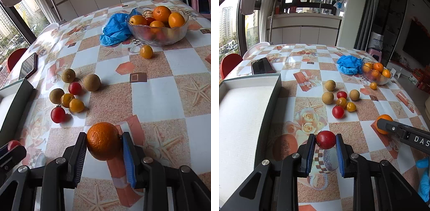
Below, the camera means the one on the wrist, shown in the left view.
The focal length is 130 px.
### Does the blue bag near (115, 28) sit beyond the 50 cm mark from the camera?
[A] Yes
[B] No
B

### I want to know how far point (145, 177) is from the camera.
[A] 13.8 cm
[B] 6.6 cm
B

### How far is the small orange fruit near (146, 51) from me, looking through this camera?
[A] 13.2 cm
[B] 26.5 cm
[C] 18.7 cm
C

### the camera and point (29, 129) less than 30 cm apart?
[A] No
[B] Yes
B

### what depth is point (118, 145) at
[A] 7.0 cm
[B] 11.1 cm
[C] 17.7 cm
B

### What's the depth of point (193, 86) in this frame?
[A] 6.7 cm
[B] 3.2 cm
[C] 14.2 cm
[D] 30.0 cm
C

